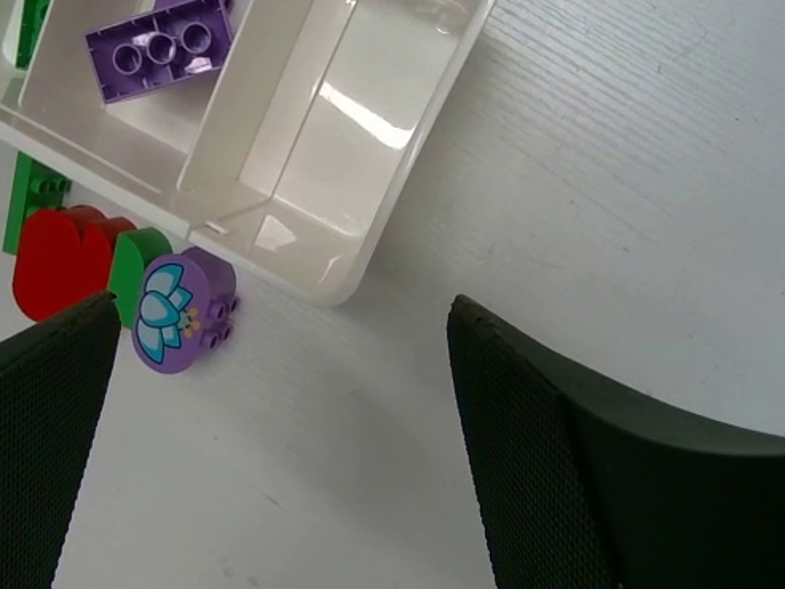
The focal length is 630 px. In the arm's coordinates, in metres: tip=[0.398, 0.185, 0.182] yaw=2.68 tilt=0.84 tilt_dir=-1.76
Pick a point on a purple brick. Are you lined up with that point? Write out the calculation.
Purple brick: at (171, 31)
Going straight down, the gripper lands at: (351, 268)
Error right in the picture ≈ -0.090 m
Error up in the picture ≈ 0.096 m
Picture right, in the arm's axes = (cos(yaw), sin(yaw)) = (cos(2.68), sin(2.68)) = (-0.895, 0.445)
Picture up, in the arm's axes = (-sin(yaw), cos(yaw)) = (-0.445, -0.895)
Move = error right * picture right + error up * picture up = -0.090 * (-0.895, 0.445) + 0.096 * (-0.445, -0.895) = (0.038, -0.126) m
Goal = tip + move = (0.398, 0.185) + (0.038, -0.126) = (0.436, 0.059) m
Length of the move = sqrt(0.038^2 + (-0.126)^2) = 0.132 m
Lined up (within 0.02 m)? 0.132 >= 0.02, so no
